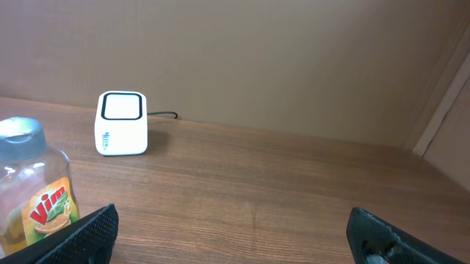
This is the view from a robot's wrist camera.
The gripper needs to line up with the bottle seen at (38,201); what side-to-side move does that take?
left: 0.164 m
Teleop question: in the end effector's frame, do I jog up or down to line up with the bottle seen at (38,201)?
down
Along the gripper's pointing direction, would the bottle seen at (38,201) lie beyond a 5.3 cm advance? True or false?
true
